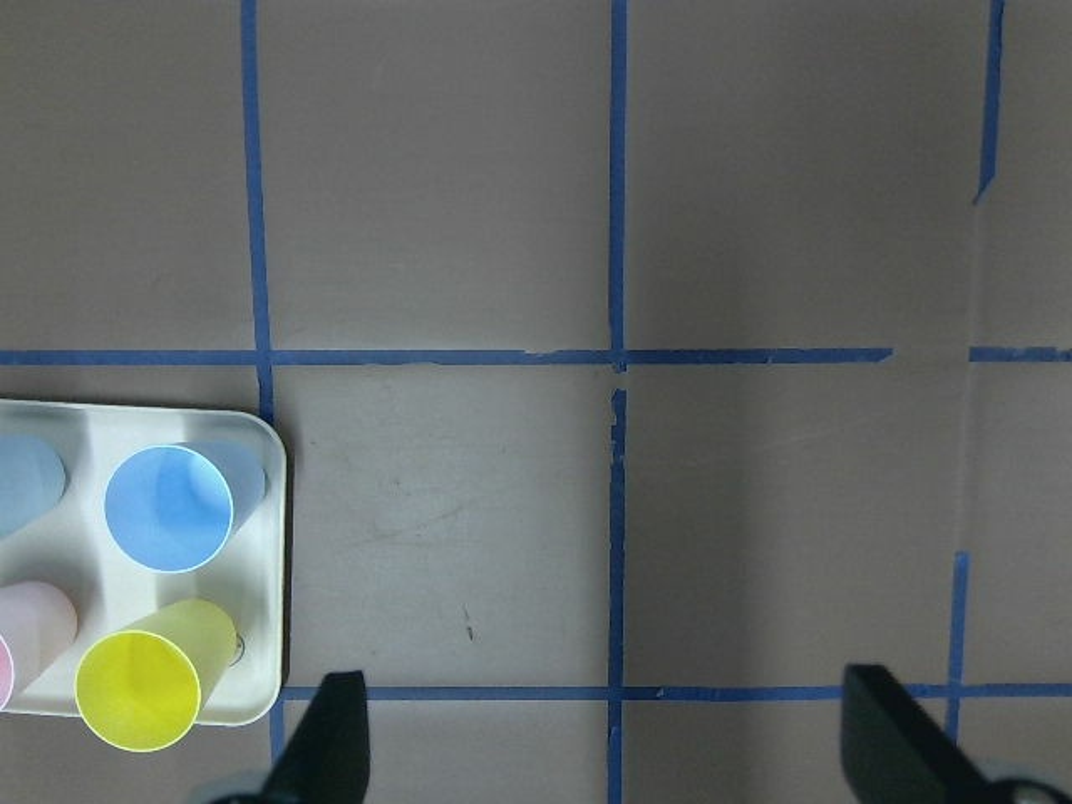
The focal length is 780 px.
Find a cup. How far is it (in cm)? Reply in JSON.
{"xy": [176, 498], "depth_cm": 50.4}
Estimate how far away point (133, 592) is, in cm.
54.2
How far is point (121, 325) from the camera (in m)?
0.521
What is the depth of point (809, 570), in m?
0.541
